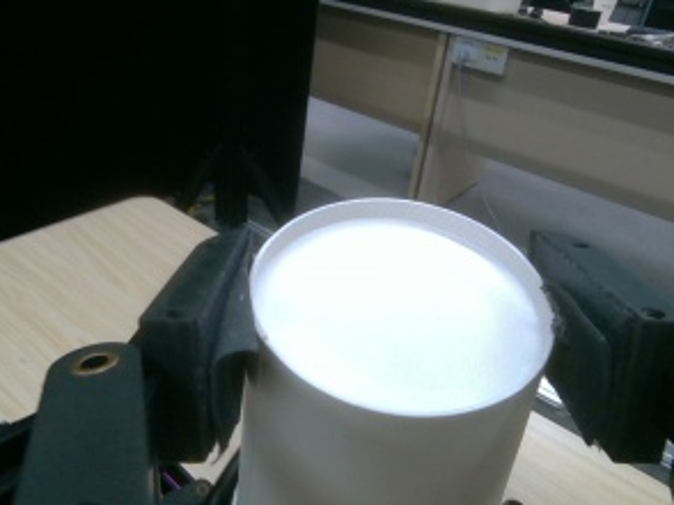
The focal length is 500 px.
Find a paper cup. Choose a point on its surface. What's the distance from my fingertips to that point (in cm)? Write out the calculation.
Where the fingertips would meet: pixel (382, 268), depth ≈ 11.2 cm
Paper cup: pixel (402, 313), depth ≈ 8.6 cm
Forward = object depth − fingertip depth = 8.6 − 11.2 = -2.6 cm
Right of the fingertips ≈ 0.1 cm
Down from the fingertips ≈ 0.6 cm
Straight-line distance = √(forward² + right² + down²) = √((-2.6)² + 0.1² + 0.6²) = 2.7 cm
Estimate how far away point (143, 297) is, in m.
0.395
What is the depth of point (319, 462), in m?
0.076
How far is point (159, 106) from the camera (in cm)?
117.2
